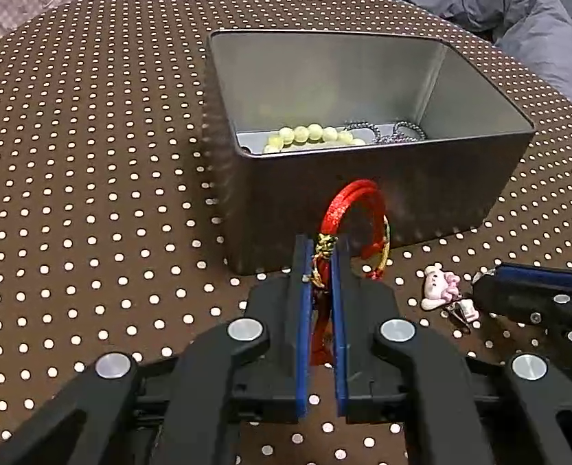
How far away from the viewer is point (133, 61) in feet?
0.91

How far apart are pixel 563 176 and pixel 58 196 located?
0.32 m

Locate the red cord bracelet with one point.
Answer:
(349,223)

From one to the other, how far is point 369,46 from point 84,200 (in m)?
0.17

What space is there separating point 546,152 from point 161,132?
27.7cm

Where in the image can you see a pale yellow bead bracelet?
[312, 134]

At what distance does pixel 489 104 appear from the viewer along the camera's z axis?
197mm

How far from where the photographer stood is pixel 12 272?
0.527ft

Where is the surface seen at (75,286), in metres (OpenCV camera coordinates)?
(-0.089, 0.026, 0.164)

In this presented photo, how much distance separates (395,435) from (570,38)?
1.06 meters

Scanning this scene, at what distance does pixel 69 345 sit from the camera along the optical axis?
14.8 cm

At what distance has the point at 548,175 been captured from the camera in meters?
0.26

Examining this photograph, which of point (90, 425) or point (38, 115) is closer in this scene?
point (90, 425)

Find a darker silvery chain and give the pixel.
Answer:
(401,132)

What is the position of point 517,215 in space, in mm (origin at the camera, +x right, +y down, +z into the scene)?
(138, -5, 229)

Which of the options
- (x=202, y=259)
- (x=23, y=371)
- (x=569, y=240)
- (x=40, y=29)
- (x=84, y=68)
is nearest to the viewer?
(x=23, y=371)

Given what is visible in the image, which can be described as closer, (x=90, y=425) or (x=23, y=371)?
(x=90, y=425)

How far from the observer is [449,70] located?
0.22 metres

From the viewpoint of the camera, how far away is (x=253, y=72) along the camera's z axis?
0.21m

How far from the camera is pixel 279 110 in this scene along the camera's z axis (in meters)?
0.23

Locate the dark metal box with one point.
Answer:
[387,192]
